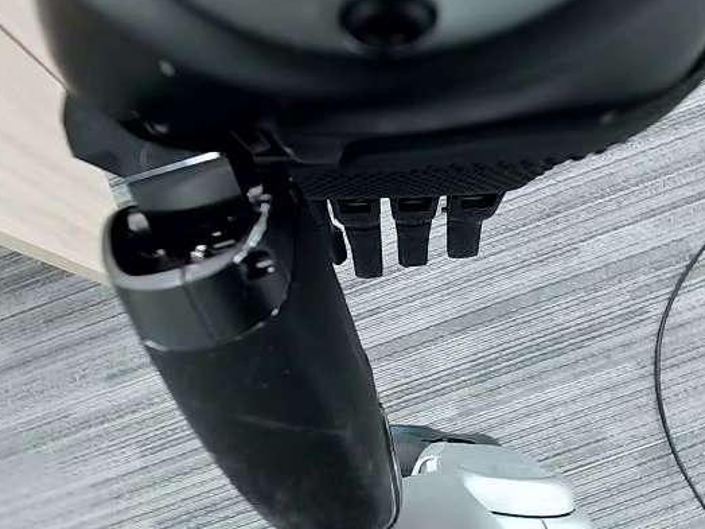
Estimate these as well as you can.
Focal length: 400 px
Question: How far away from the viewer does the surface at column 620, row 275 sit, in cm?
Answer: It's roughly 57.6 centimetres from the lens.

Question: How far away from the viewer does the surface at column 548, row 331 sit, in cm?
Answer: It's roughly 56.9 centimetres from the lens.

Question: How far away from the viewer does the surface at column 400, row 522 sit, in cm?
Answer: It's roughly 16.6 centimetres from the lens.

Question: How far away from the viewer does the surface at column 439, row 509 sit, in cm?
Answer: It's roughly 19.1 centimetres from the lens.

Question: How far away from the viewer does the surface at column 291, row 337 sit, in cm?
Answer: It's roughly 7.1 centimetres from the lens.

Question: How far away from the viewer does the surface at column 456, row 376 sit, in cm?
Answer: It's roughly 57.1 centimetres from the lens.

